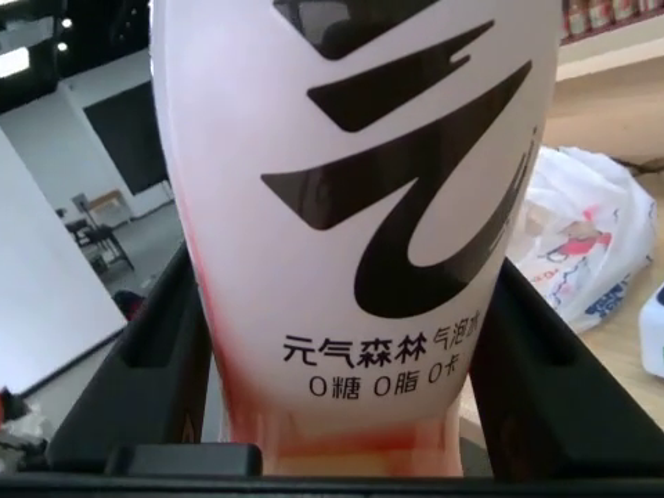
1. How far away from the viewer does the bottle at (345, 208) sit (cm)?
It's roughly 6.3 cm from the lens.
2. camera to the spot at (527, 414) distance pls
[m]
0.079 m or so.
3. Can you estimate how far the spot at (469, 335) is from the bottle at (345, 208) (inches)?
That's roughly 1.5 in.
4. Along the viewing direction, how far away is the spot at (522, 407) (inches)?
Estimated at 3.2 in.
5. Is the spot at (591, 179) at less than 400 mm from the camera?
no
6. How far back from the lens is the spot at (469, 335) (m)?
Roughly 0.085 m.
